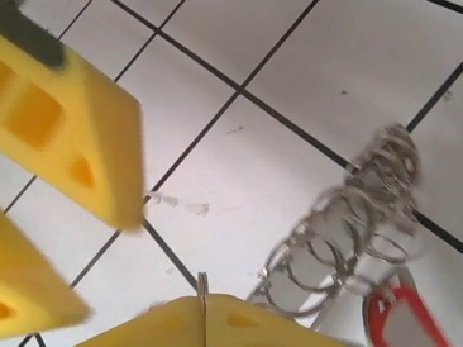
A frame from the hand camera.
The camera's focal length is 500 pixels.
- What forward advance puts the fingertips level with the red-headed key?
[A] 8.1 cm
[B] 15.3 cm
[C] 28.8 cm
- [A]
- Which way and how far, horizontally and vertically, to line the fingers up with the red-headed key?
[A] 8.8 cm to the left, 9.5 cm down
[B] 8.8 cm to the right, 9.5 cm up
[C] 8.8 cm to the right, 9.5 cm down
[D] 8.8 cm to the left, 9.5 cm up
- [C]
